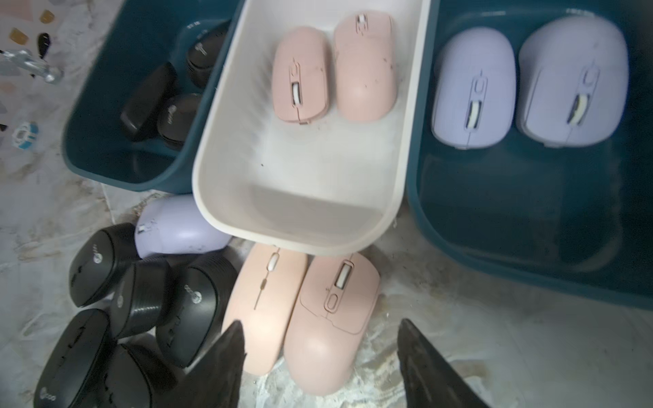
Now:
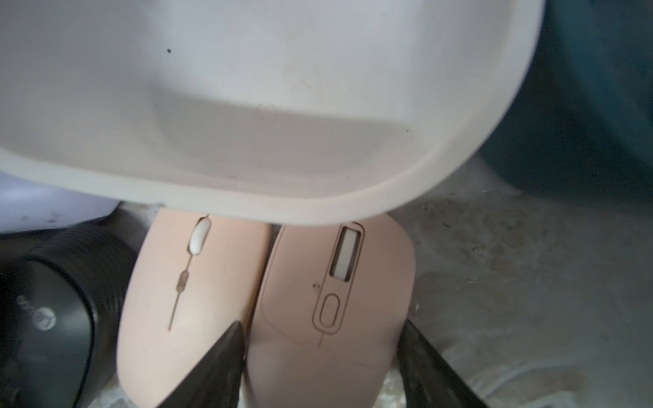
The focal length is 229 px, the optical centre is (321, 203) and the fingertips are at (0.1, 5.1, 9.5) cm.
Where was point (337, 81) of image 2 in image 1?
[347, 186]
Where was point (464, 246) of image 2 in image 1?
[414, 280]
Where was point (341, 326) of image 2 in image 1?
[337, 309]
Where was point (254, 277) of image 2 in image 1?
[297, 285]
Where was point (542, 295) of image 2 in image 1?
[461, 313]
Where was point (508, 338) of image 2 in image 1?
[440, 338]
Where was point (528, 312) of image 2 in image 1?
[452, 323]
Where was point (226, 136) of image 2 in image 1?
[287, 210]
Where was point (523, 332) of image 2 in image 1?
[450, 335]
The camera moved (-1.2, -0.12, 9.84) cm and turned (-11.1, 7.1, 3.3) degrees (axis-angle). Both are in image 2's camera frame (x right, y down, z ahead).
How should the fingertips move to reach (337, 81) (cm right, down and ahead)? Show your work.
Match in image 1: (347, 186)
Lens distortion: small, but non-square pixels can throw off triangulation
Depth ≈ 11.2 cm
Right of the camera ≈ 0.8 cm
Down from the camera ≈ -5.6 cm
Offset = (right, down, depth) − fingertips = (0.8, -5.6, 11.2) − (0.1, 5.1, 9.5) = (0.7, -10.7, 1.7) cm
Is that point where the fingertips would close? no
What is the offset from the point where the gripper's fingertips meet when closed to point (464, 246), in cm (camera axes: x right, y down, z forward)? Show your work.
Match in image 1: (414, 280)
Lens distortion: small
With the camera's turn undone = (414, 280) rotated by (11.1, -7.1, -3.3) degrees = (382, 227)
Disparity in x = 382 − 464 = -82 px
Pixels from centre = 382 − 321 = 61 px
Depth = (focal length × move right − pixels from centre × move ahead) / disparity = (229 × (-1.2) − 61 × 9.84) / (-82) = (-274.8 − 600.24) / (-82) = -875.04 / (-82) = 10.7 cm
Right of the camera = (x − centre x) × depth / focal length = (464 − 321) × 10.7 / 229 = 6.7 cm
Down from the camera = (y − centre y) × depth / focal length = (246 − 203) × 10.7 / 229 = 2.0 cm
Offset = (right, down, depth) − fingertips = (6.7, 2.0, 10.7) − (0.1, 5.1, 9.5) = (6.6, -3.1, 1.2) cm
Is that point where the fingertips would close? no
